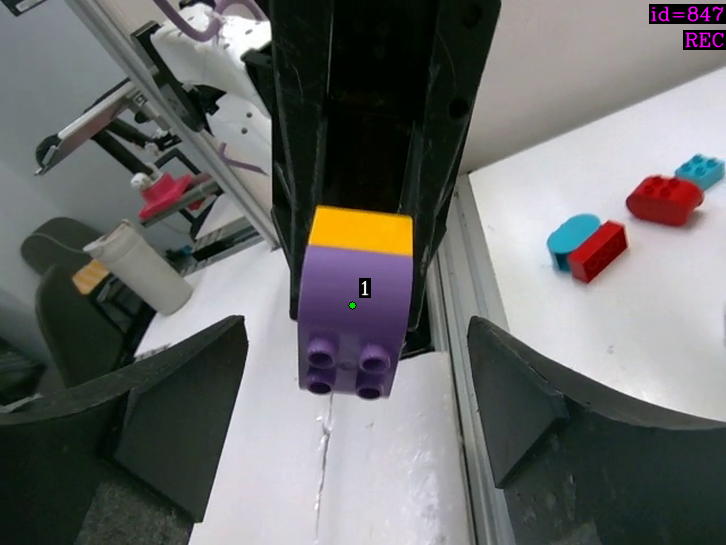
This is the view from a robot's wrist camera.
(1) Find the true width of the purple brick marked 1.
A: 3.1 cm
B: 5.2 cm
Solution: A
